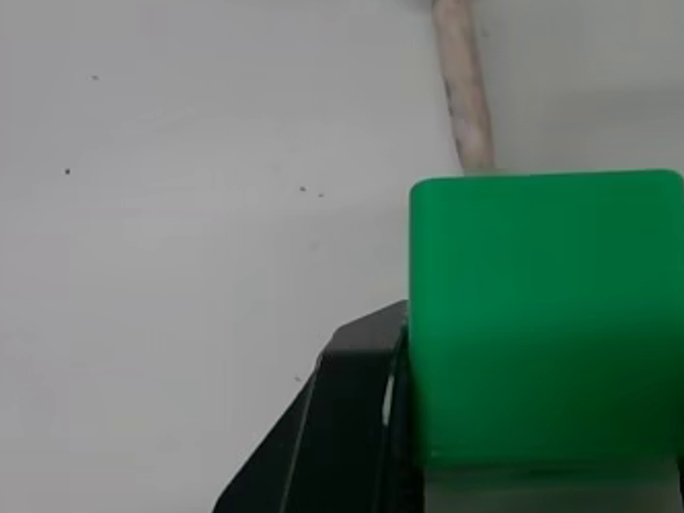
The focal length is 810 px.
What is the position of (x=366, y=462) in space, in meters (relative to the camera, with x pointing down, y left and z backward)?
(0.016, -0.002, -0.064)

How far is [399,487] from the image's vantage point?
67 millimetres

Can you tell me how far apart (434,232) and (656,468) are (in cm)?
3.1

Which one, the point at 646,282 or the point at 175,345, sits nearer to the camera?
the point at 646,282

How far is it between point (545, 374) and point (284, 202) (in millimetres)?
50

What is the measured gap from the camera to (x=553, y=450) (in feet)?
0.225

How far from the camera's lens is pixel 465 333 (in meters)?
0.074

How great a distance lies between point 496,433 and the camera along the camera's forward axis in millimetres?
70

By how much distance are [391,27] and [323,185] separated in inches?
1.03

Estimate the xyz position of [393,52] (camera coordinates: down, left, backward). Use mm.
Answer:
(-29, -7, -115)

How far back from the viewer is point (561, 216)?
2.97 inches

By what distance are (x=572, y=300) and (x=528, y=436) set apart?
0.52 inches

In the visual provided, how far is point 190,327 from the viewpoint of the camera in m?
0.107

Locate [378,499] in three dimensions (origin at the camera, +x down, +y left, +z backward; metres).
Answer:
(0.019, -0.003, -0.061)

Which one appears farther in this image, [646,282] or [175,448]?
[175,448]

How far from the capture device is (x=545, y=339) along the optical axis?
7.2 centimetres

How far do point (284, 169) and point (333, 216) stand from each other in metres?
0.010

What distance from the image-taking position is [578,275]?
0.073m

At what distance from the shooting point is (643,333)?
70 millimetres

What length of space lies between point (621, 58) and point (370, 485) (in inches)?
2.90

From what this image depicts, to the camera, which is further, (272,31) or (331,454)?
(272,31)
